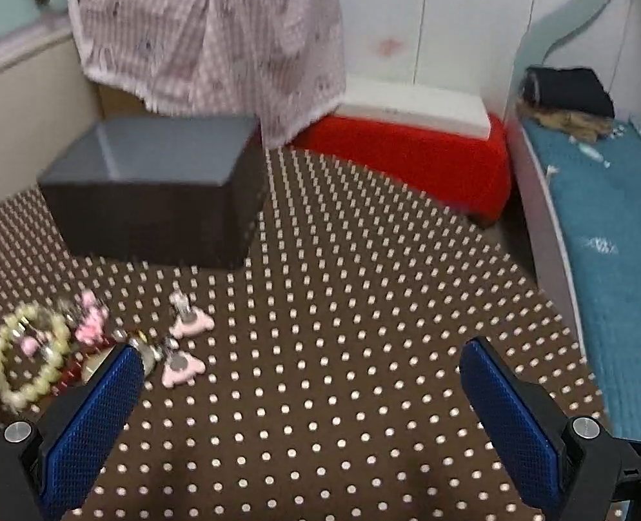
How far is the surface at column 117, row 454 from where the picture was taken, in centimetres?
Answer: 16.3 cm
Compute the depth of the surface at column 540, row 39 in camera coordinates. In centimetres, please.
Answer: 112.1 cm
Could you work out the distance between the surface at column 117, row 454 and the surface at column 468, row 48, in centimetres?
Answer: 155.1 cm
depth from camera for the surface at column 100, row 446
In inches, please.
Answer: 3.1 in
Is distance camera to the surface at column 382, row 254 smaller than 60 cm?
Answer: yes
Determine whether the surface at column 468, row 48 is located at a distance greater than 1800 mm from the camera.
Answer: no
